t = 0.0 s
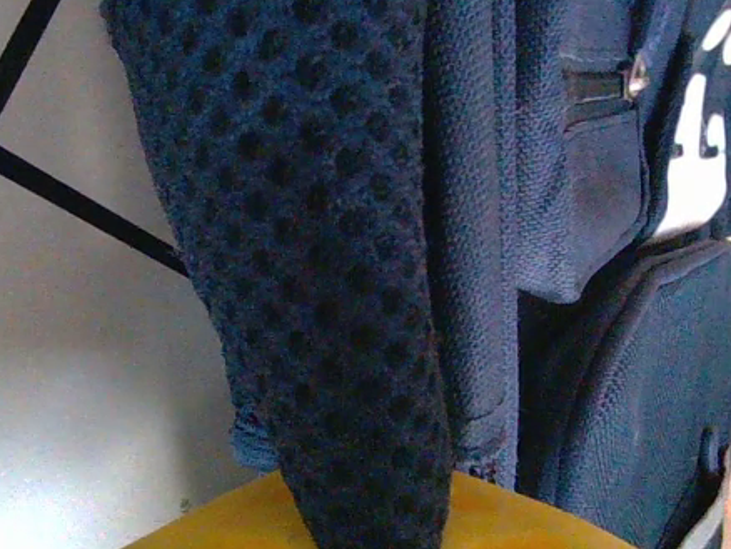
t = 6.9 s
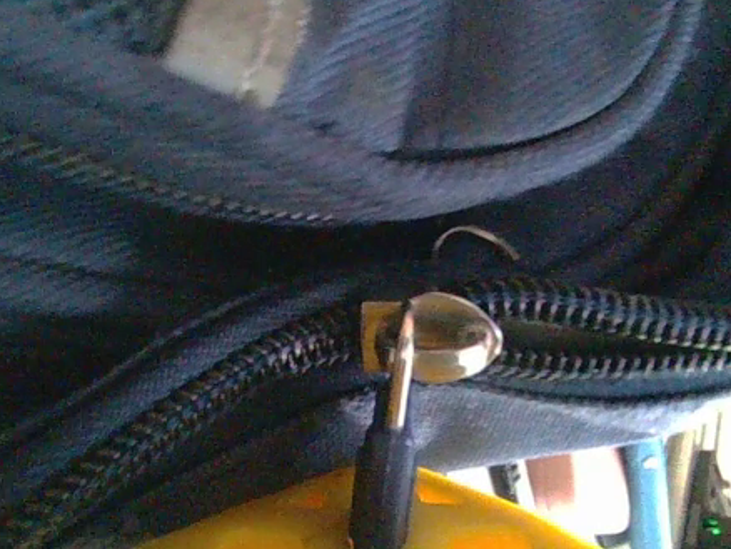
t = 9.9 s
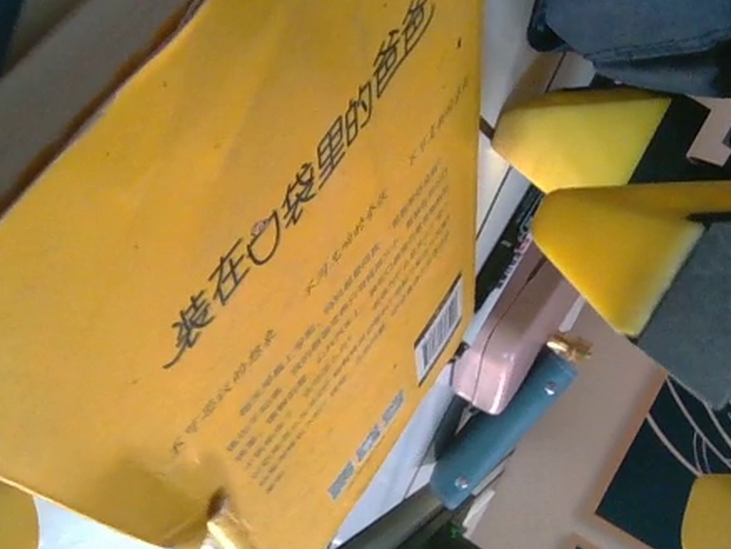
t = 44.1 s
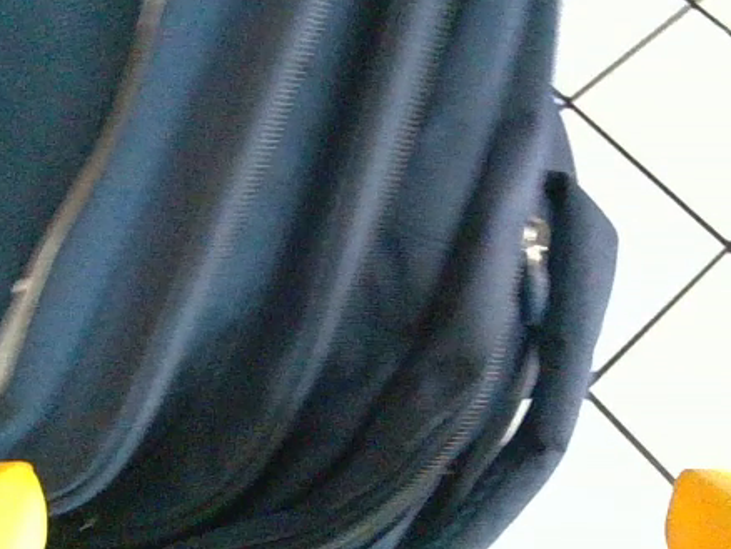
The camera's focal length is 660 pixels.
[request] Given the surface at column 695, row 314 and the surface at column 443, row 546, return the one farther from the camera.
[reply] the surface at column 695, row 314
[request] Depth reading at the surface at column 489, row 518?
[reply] 192 mm
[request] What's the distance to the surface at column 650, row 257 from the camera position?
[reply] 299 mm
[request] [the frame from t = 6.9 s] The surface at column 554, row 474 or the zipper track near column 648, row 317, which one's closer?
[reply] the zipper track near column 648, row 317
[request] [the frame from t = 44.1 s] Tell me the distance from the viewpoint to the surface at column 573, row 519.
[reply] 258 mm
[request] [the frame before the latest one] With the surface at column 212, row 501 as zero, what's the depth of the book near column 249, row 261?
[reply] -30 mm
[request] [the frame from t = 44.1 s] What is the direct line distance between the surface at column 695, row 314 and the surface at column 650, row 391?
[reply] 42 mm
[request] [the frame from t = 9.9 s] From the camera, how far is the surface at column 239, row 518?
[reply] 162 mm
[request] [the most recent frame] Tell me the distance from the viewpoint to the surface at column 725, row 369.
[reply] 283 mm
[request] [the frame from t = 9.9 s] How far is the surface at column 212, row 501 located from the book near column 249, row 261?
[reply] 62 mm
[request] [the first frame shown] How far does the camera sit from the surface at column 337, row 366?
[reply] 61 mm
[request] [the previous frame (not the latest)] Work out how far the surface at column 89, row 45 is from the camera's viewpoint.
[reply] 79 mm
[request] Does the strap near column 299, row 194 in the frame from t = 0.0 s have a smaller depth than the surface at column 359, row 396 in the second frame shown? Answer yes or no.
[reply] yes
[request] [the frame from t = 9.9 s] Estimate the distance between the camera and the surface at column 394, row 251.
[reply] 174 mm
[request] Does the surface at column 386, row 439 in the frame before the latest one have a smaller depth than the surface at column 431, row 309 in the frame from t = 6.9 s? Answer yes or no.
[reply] no
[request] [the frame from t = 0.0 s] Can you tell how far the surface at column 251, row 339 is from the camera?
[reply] 63 mm
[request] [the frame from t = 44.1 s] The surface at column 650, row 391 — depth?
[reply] 278 mm
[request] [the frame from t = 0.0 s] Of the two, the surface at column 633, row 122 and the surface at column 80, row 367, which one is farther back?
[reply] the surface at column 633, row 122
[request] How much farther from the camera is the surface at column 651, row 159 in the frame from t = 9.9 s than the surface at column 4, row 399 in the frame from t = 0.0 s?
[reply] 138 mm
